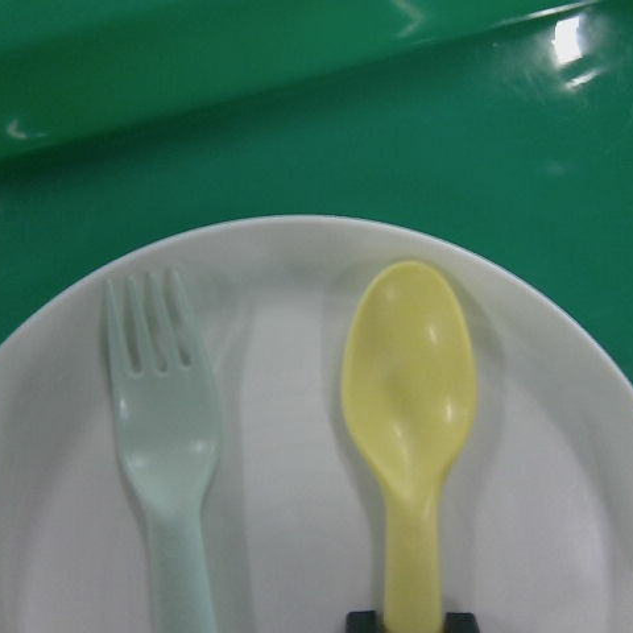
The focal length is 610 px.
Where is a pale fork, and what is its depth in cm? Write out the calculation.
Pixel: (166, 412)
Endpoints: (119, 457), (218, 449)
Size in the image = sqrt((218 - 119)^2 + (457 - 449)^2) = 99 px
Real size: about 2.3 cm
Depth = focal length * real size / size in the image = 610 * 2.3 / 99 = 14.2 cm
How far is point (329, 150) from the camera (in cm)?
17.0
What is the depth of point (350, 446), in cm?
15.7
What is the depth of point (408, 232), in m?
0.147
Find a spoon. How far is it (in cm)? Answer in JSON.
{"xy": [408, 372], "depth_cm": 15.1}
